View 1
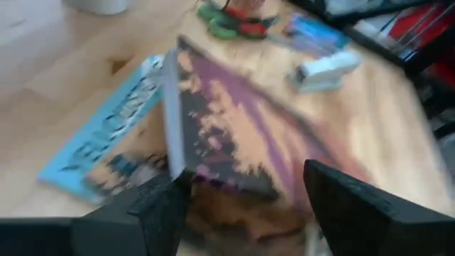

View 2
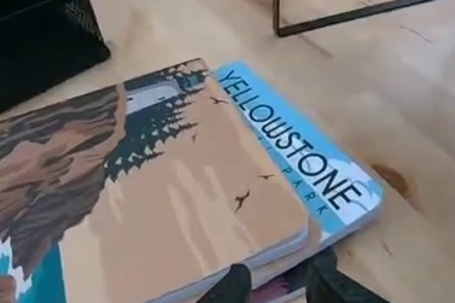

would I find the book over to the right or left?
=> Left.
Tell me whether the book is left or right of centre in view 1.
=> Left.
